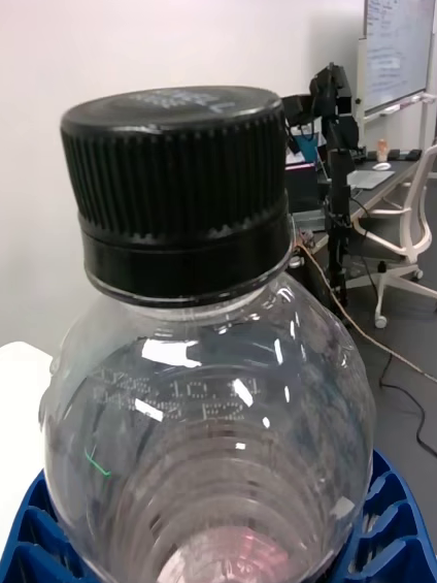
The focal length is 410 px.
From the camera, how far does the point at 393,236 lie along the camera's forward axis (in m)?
2.217

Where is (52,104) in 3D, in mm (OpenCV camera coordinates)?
(-596, -669, 1440)

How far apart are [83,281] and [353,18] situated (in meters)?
2.911

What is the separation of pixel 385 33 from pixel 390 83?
379mm

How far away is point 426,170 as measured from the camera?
1.903m

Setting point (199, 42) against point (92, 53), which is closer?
point (92, 53)

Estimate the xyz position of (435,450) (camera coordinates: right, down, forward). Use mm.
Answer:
(822, 602, 1513)

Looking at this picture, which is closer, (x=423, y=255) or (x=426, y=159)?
(x=426, y=159)

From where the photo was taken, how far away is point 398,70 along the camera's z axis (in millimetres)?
3343

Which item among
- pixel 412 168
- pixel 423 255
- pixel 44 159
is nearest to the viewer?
pixel 44 159

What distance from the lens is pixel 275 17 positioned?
2333 mm

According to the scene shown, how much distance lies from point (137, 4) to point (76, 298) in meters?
1.215

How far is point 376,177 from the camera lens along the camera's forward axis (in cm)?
225.0

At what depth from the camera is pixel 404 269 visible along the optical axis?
2536mm

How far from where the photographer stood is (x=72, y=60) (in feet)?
4.806

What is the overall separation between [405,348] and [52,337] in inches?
66.35

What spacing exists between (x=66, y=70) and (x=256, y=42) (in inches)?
48.56

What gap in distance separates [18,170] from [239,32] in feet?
4.711

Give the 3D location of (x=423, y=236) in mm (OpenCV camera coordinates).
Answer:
(1126, -301, 2228)

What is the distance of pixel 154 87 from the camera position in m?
1.774

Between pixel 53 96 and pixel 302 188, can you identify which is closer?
pixel 53 96

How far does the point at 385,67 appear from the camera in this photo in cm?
312.9

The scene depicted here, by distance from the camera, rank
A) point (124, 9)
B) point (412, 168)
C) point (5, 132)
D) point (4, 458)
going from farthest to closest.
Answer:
point (412, 168) > point (124, 9) > point (5, 132) > point (4, 458)
